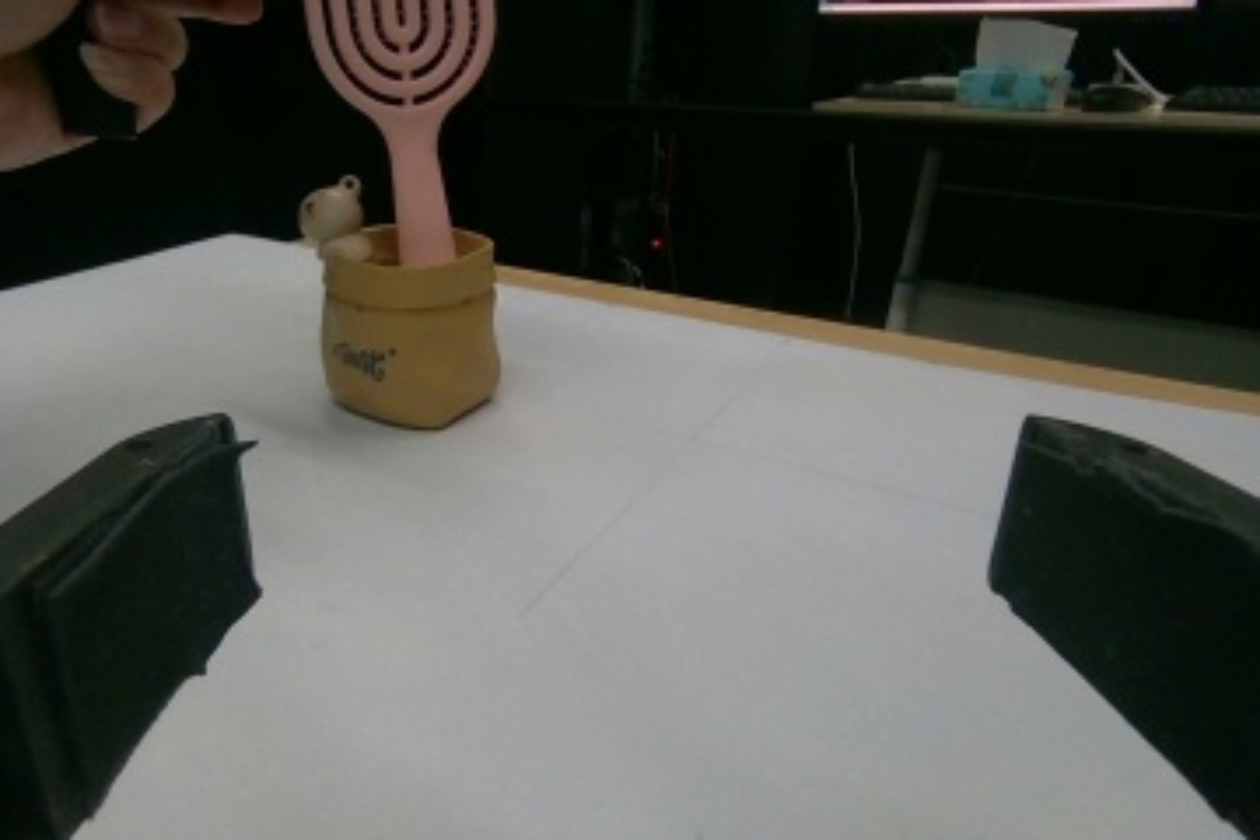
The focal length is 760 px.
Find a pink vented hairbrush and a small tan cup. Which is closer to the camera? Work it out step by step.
Pink vented hairbrush: pixel (369, 36), depth ≈ 28.7 cm
Small tan cup: pixel (411, 355), depth ≈ 32.6 cm
Comparison: 28.7 < 32.6
Closer to the camera: pink vented hairbrush
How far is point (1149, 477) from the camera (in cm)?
7.3
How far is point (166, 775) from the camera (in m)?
0.183
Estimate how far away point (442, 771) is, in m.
0.184
